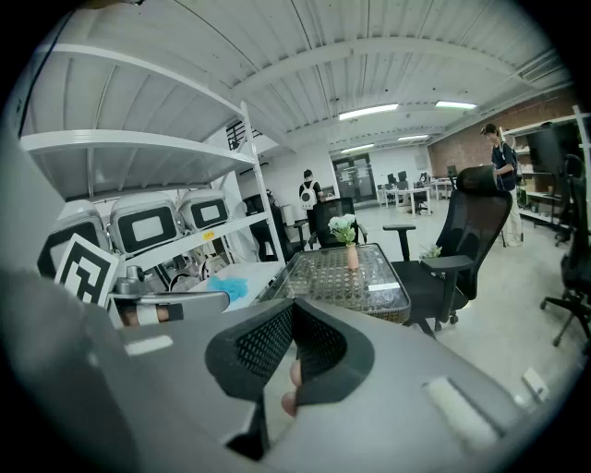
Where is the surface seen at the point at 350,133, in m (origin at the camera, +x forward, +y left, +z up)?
(3.822, -1.765, 3.171)

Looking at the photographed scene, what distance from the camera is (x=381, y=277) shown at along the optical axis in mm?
558

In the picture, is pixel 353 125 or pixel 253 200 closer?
pixel 253 200

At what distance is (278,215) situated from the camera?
1.401 meters

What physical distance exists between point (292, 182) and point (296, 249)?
3.549 m

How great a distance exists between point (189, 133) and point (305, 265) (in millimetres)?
1440

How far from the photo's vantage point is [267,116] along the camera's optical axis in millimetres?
2367

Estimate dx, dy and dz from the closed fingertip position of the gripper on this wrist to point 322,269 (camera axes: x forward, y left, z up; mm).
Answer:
(682, -162, -171)

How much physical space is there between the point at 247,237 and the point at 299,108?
276.4 cm

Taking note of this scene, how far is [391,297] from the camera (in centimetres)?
42.9

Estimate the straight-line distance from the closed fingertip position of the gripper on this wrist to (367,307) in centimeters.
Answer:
47.1

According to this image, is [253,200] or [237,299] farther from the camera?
[253,200]

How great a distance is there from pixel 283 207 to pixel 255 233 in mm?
3136

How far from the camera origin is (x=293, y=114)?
245.6 centimetres

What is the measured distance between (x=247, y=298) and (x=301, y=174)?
14.754 ft

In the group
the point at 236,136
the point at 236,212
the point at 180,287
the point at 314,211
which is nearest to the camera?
the point at 180,287

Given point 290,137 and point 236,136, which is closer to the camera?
point 290,137

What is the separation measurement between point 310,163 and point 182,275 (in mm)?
4585

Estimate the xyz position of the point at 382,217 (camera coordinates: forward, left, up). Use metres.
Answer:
(3.635, -2.500, 0.385)

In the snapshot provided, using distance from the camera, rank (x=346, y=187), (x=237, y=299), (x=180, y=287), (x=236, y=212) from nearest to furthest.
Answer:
(x=237, y=299), (x=180, y=287), (x=236, y=212), (x=346, y=187)

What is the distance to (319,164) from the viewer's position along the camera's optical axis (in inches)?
173.08

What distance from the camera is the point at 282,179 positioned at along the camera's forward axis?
4646 mm

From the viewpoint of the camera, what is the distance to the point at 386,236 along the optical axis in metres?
2.494

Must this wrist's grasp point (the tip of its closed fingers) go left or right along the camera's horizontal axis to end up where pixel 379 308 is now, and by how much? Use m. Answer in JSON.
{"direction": "right", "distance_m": 0.296}

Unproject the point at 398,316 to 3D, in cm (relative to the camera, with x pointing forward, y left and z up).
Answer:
(35.3, -33.5, -28.1)

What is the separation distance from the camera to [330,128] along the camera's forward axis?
3.360 metres

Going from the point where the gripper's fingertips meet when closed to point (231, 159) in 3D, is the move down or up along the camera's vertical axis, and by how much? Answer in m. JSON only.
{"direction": "up", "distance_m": 0.508}
